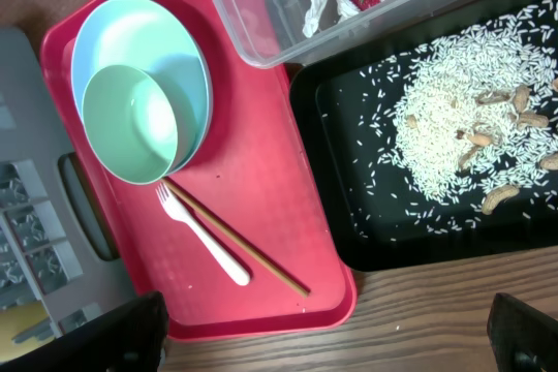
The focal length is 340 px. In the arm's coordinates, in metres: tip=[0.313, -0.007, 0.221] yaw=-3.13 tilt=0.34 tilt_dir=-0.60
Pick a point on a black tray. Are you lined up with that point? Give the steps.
Black tray: at (329, 109)
Spot straight below the gripper: (398, 168)
Offset right in the picture: about -0.066 m
Offset up in the picture: about 0.052 m
Picture right, in the arm's axes = (cos(yaw), sin(yaw)) = (cos(-3.13), sin(-3.13)) = (-1.000, -0.012)
Picture up, in the arm's axes = (-sin(yaw), cos(yaw)) = (0.012, -1.000)
Move = offset right * picture right + offset up * picture up = -0.066 * (-1.000, -0.012) + 0.052 * (0.012, -1.000) = (0.067, -0.051) m
Target = tip + move = (0.313, -0.007) + (0.067, -0.051) = (0.380, -0.058) m
Distance to move = sqrt(0.067^2 + (-0.051)^2) = 0.084 m
Lined up (within 0.02 m)? 0.084 >= 0.02, so no
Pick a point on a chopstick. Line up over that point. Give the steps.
Chopstick: at (187, 199)
Spot straight below the gripper: (398, 168)
Offset right in the picture: about -0.236 m
Offset up in the picture: about -0.051 m
Picture right, in the arm's axes = (cos(yaw), sin(yaw)) = (cos(-3.13), sin(-3.13)) = (-1.000, -0.012)
Picture up, in the arm's axes = (-sin(yaw), cos(yaw)) = (0.012, -1.000)
Move = offset right * picture right + offset up * picture up = -0.236 * (-1.000, -0.012) + (-0.051) * (0.012, -1.000) = (0.235, 0.054) m
Target = tip + move = (0.313, -0.007) + (0.235, 0.054) = (0.548, 0.047) m
Distance to move = sqrt(0.235^2 + 0.054^2) = 0.241 m
Lined up to begin with (within 0.02 m)? 0.241 >= 0.02, so no
